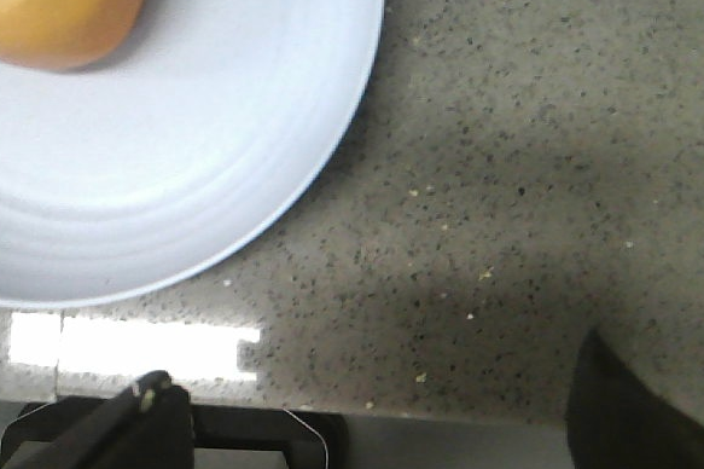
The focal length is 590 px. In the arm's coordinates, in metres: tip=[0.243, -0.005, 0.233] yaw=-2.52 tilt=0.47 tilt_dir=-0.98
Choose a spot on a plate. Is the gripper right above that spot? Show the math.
Plate: pixel (133, 168)
Going straight down, the gripper lands at: (372, 359)
Offset right in the image ≈ -0.093 m
Offset up in the image ≈ 0.076 m
Image right, in the arm's axes = (cos(yaw), sin(yaw)) = (cos(-2.52), sin(-2.52)) = (-0.813, -0.582)
Image up, in the arm's axes = (-sin(yaw), cos(yaw)) = (0.582, -0.813)
Move = offset right * image right + offset up * image up = -0.093 * (-0.813, -0.582) + 0.076 * (0.582, -0.813) = (0.120, -0.008) m
Target = tip + move = (0.243, -0.005) + (0.120, -0.008) = (0.363, -0.013) m
Length of the move = sqrt(0.120^2 + (-0.008)^2) = 0.120 m
Lined up (within 0.02 m)? 0.120 >= 0.02, so no
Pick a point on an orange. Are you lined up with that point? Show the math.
Orange: pixel (47, 18)
Going straight down, the gripper lands at: (372, 359)
Offset right in the image ≈ -0.104 m
Offset up in the image ≈ 0.115 m
Image right, in the arm's axes = (cos(yaw), sin(yaw)) = (cos(-2.52), sin(-2.52)) = (-0.813, -0.582)
Image up, in the arm's axes = (-sin(yaw), cos(yaw)) = (0.582, -0.813)
Move = offset right * image right + offset up * image up = -0.104 * (-0.813, -0.582) + 0.115 * (0.582, -0.813) = (0.151, -0.033) m
Target = tip + move = (0.243, -0.005) + (0.151, -0.033) = (0.394, -0.038) m
Length of the move = sqrt(0.151^2 + (-0.033)^2) = 0.155 m
Lined up (within 0.02 m)? 0.155 >= 0.02, so no
